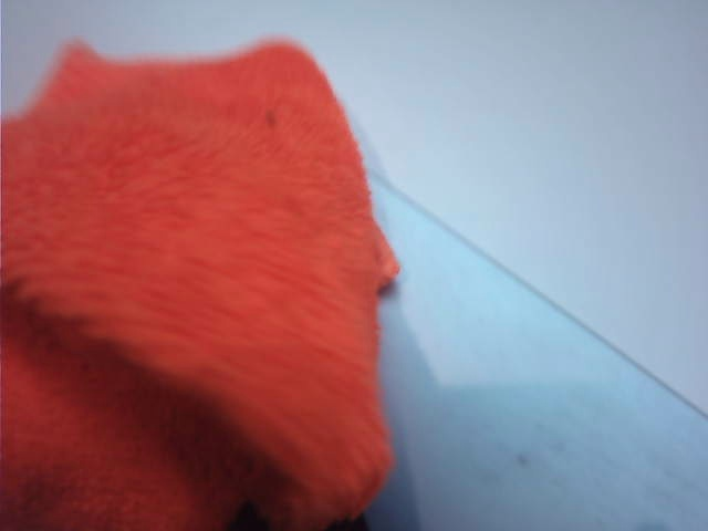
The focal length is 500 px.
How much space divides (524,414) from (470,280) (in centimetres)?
3.3

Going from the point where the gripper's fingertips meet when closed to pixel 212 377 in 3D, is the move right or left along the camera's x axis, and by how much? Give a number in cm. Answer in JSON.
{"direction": "left", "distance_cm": 1.9}

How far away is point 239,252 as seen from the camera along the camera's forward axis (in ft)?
0.360

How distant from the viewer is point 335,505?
80 millimetres

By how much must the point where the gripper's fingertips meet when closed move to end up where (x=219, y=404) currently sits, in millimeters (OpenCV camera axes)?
(-18, -10, 0)

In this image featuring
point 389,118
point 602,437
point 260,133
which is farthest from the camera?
point 389,118

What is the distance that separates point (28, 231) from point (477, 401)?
4.03 inches

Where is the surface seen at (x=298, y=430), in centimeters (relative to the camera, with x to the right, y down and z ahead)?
(-1.2, 3.1, 9.3)

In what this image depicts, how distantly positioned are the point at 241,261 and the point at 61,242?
0.036 metres

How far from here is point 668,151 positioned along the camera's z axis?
0.500ft

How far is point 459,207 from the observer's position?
0.150 metres

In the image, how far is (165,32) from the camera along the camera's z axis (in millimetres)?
186

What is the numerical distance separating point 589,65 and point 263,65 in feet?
0.345

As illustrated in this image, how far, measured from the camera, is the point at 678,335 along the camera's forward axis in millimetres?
132

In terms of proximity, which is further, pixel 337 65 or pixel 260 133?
pixel 337 65

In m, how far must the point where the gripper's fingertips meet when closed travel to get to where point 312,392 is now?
0.012

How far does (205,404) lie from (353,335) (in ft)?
0.109

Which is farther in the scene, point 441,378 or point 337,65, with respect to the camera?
point 337,65

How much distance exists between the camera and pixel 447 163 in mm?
156

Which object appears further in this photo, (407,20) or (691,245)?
(407,20)

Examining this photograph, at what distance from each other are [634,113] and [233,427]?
0.486 feet

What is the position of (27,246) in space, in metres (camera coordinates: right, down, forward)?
(-0.068, -0.004, 0.103)

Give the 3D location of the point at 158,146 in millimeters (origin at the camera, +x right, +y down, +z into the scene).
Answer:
(-49, -28, 122)

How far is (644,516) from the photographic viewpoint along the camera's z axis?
102mm

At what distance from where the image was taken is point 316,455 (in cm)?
9.2

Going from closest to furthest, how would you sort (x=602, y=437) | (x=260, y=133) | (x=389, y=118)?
(x=602, y=437) < (x=260, y=133) < (x=389, y=118)
